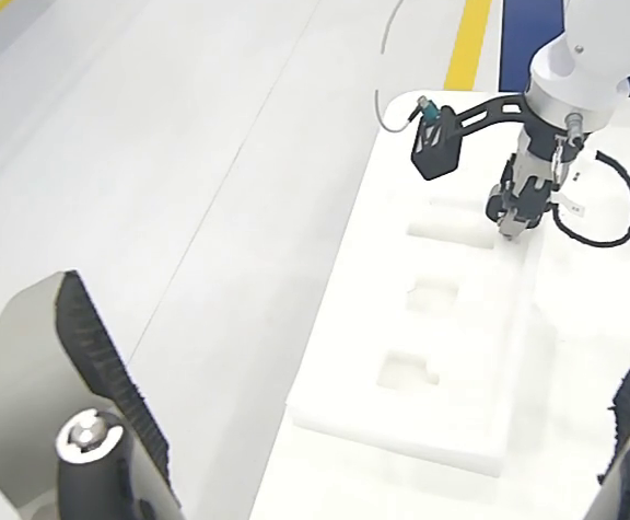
Please tell me the depth of the spot at (270, 80) as seen from the camera. Measure in m. Tell me briefly. Answer: 1.96 metres.
Hey, which is nearer the camera, the spot at (226, 227) or the spot at (216, 506)? Tell me briefly. Answer: The spot at (216, 506).
I'm wondering how far the spot at (216, 506) is from the spot at (278, 231). Measure in m. Answer in a sentence. Answer: They're about 0.73 metres apart.
From where this photo was taken, how far away is the spot at (475, 519) (m)? Answer in a sentence. Answer: The depth is 0.42 metres.
